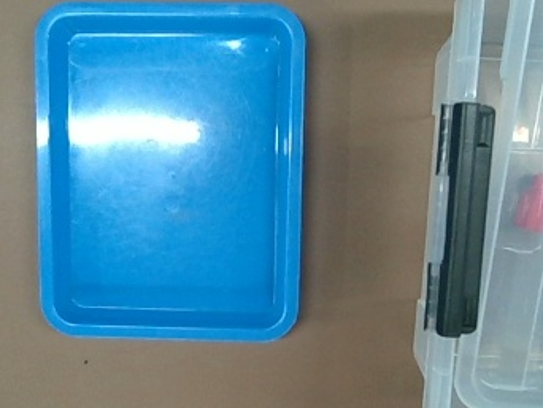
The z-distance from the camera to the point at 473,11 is 466 mm.
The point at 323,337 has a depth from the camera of 648 mm.
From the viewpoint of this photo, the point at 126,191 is 639 mm away.
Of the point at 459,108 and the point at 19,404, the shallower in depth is the point at 459,108.
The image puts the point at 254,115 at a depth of 635 mm.
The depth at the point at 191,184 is 639 mm.
